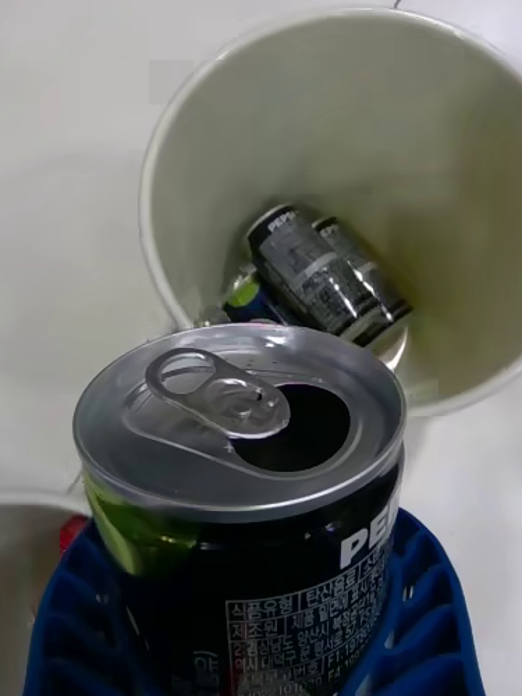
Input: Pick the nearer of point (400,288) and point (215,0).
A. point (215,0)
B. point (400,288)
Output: B.
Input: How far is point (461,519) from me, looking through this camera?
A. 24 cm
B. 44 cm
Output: B.
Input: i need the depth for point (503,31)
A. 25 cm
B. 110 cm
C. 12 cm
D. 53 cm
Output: D.
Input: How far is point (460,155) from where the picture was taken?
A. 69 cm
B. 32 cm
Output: B.
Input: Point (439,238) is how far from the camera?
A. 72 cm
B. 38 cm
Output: B.
